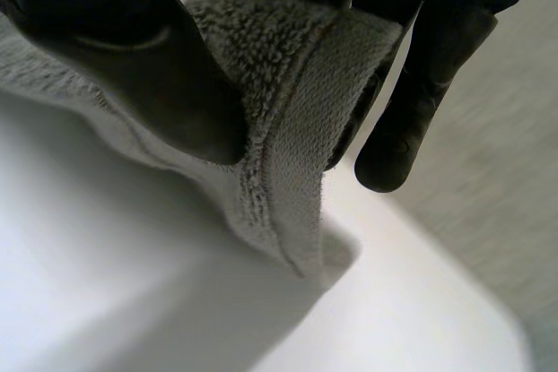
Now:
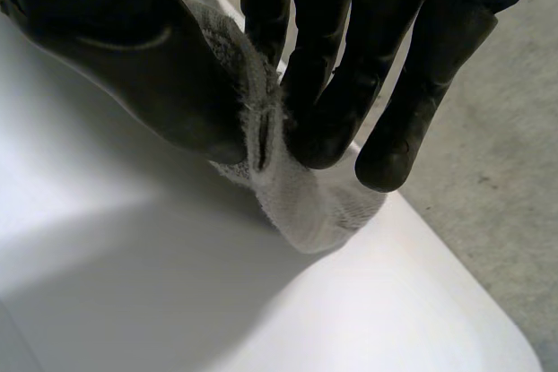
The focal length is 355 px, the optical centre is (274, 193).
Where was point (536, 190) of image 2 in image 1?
[509, 191]
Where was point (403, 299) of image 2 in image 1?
[390, 307]
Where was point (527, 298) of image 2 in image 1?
[515, 284]
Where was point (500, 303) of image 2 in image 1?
[492, 290]
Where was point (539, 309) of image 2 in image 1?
[526, 292]
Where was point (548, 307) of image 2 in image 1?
[533, 289]
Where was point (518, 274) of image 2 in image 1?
[504, 264]
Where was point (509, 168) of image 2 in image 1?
[483, 175]
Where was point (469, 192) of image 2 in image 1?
[453, 197]
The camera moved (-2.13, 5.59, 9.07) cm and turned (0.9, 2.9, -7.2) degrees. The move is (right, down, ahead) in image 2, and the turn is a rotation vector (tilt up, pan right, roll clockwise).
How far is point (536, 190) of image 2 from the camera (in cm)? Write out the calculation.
Match in image 1: (509, 191)
Lens distortion: small
Without the rotation = (509, 191) rotated by (-0.9, -2.9, 7.2) degrees = (482, 224)
Disparity in x = 482 - 536 = -54 px
Pixels from centre = 482 - 274 = 208 px
Depth = (focal length * move right - pixels from centre * move ahead) / disparity = (355 * (-2.13) - 208 * 9.07) / (-54) = (-756.15 - 1886.56) / (-54) = -2642.71 / (-54) = 48.9 cm
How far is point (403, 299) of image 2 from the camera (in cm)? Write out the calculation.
Match in image 1: (390, 307)
Lens distortion: small
Without the rotation = (390, 307) rotated by (-0.9, -2.9, 7.2) degrees = (356, 324)
Disparity in x = 356 - 403 = -47 px
Pixels from centre = 356 - 274 = 82 px
Depth = (focal length * move right - pixels from centre * move ahead) / disparity = (355 * (-2.13) - 82 * 9.07) / (-47) = (-756.15 - 743.74) / (-47) = -1499.89 / (-47) = 31.9 cm
